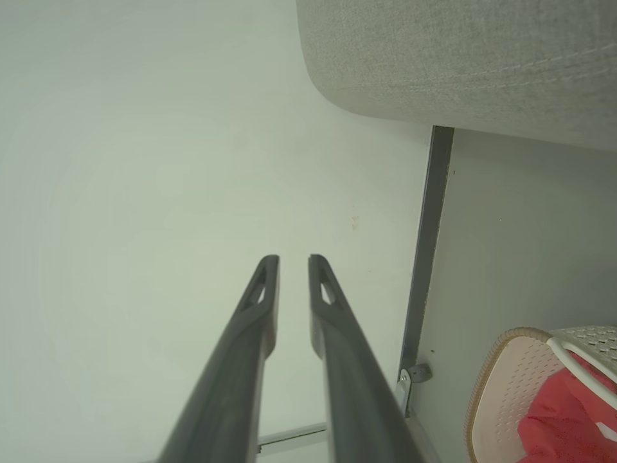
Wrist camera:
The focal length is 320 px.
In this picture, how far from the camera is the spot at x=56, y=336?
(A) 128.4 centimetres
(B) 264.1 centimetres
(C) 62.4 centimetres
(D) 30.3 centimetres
C

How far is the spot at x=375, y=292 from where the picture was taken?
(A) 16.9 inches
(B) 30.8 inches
B

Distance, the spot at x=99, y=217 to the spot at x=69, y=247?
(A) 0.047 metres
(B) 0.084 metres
B

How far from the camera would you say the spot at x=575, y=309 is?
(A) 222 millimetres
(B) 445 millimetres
B

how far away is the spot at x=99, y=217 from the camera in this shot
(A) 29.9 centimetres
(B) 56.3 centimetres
B

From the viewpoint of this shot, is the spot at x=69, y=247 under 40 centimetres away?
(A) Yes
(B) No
B

